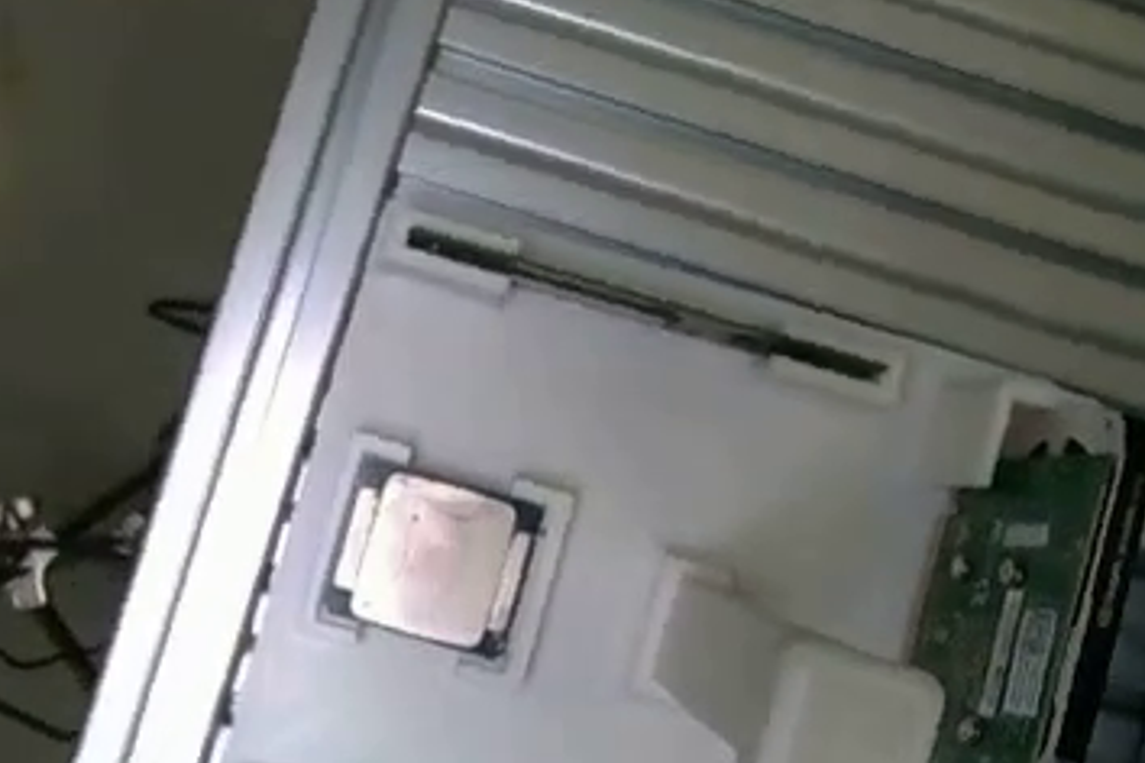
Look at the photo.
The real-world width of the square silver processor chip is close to 0.049 metres.
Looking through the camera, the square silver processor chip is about 0.347 metres away.
